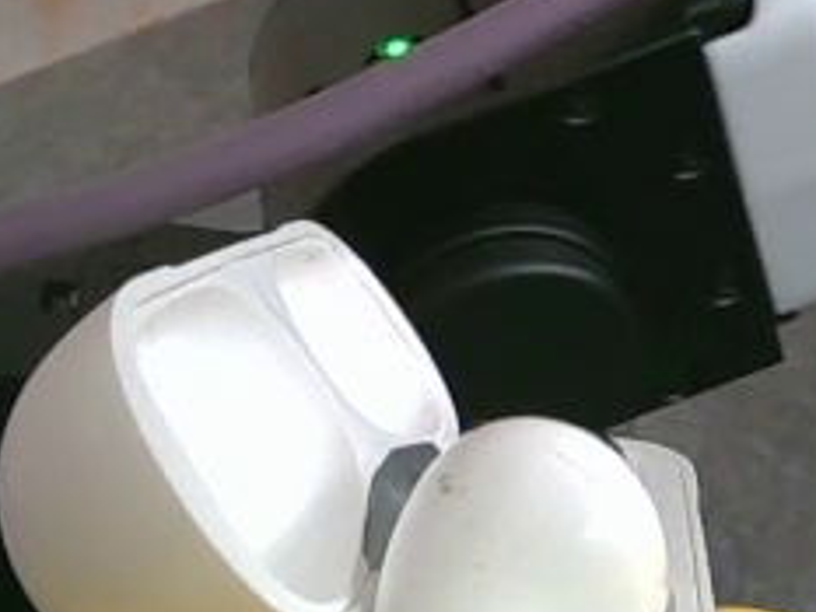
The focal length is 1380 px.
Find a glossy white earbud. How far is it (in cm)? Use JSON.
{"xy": [523, 568], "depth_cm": 6.7}
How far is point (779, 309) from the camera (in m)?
0.19
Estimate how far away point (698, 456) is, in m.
0.59
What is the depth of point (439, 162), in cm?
16.6
